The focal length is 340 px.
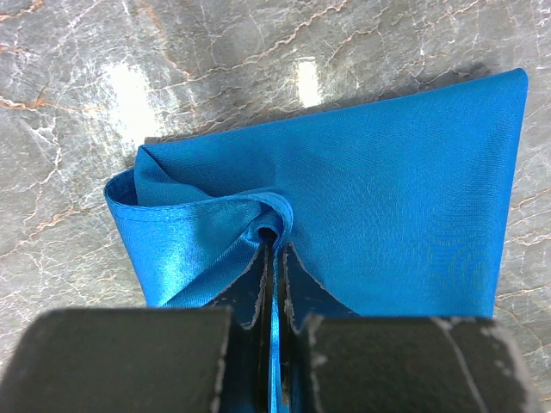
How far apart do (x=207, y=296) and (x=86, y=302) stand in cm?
6.7

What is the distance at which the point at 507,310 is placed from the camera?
0.214 m

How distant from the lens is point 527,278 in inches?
7.98

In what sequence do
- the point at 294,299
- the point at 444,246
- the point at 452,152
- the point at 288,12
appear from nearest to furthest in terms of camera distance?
the point at 294,299 → the point at 288,12 → the point at 452,152 → the point at 444,246

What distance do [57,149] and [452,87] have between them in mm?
156

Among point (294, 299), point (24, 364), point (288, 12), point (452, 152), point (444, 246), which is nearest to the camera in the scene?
point (24, 364)

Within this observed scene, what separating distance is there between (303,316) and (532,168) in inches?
6.14

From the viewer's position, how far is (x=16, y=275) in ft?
0.495

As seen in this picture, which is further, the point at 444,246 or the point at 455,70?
the point at 444,246

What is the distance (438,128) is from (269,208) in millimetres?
83

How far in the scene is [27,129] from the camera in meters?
0.123

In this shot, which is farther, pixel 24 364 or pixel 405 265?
pixel 405 265

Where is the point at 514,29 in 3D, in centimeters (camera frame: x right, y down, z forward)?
(9.2, -7.0, 13.2)

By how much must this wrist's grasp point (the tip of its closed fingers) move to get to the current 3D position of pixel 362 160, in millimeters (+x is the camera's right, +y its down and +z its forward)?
(38, -40, 2)

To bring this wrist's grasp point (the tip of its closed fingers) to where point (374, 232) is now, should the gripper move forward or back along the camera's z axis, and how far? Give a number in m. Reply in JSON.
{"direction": "forward", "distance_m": 0.022}

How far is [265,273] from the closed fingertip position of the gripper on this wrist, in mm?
42

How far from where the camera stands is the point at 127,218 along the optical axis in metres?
0.129

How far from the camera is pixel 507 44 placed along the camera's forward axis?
0.440 ft

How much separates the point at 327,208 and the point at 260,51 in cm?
7.5

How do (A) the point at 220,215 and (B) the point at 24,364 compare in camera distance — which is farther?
(A) the point at 220,215

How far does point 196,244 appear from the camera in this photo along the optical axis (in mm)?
136

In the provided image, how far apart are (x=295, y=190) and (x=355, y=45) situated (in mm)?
64

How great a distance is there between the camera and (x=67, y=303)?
6.37 inches

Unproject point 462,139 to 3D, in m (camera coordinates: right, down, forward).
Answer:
(0.083, -0.031, 0.152)

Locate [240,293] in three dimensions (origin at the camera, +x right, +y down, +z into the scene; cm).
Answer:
(-1.1, 2.3, 9.0)

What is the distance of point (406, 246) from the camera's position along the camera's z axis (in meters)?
0.178

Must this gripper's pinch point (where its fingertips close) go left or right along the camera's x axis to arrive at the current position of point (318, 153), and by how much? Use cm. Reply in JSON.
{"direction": "right", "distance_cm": 1.8}
